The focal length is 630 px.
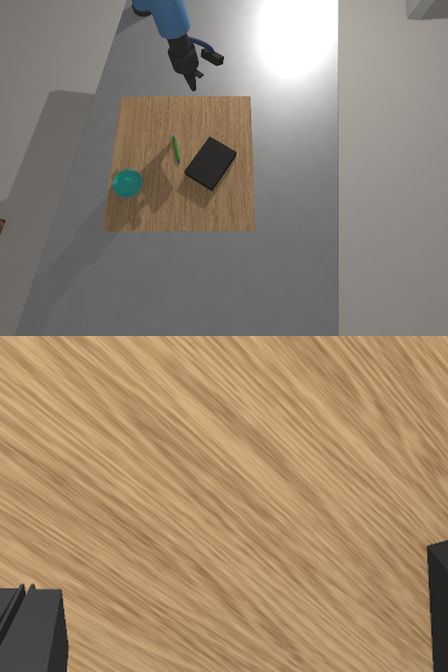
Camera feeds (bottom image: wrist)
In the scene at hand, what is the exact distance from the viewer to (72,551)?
0.208m

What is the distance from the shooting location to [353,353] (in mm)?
191

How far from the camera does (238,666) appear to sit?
9.59 inches

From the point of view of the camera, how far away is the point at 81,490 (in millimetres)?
198

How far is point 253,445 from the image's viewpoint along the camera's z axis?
0.657 ft
